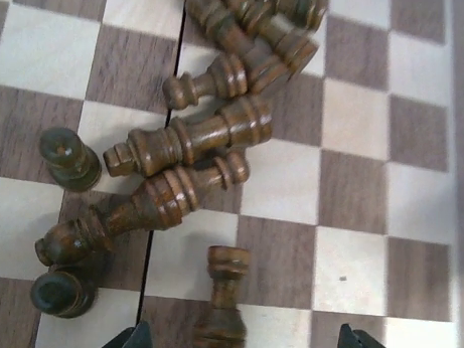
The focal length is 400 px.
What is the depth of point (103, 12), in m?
0.141
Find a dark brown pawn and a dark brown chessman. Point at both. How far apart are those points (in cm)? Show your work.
Dark brown pawn: at (295, 49), depth ≈ 14.0 cm
Dark brown chessman: at (241, 123), depth ≈ 12.9 cm
Gap across the image ≈ 3.5 cm
Depth gap = 14.0 − 12.9 = 1.1 cm
Straight-line distance = √(gap across the image² + depth gap²) = √(3.5² + 1.1²) = 3.7 cm
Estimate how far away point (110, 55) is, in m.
0.138
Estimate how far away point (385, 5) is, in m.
0.175
